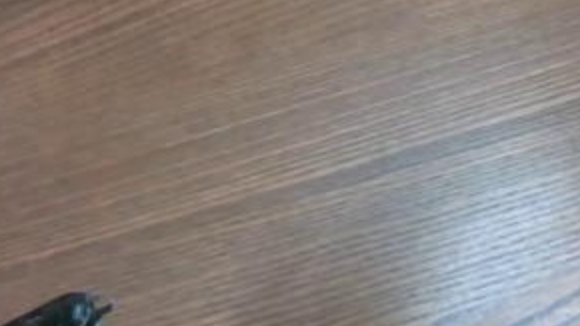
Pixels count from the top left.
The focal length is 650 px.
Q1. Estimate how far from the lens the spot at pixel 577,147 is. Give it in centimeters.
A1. Approximately 34.9 centimeters

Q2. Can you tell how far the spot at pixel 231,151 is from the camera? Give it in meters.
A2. Approximately 0.388 meters

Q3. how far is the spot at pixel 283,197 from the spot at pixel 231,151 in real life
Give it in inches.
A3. Approximately 1.6 inches

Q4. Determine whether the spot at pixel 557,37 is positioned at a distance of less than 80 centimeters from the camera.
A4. Yes

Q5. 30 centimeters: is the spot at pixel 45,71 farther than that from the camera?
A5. Yes

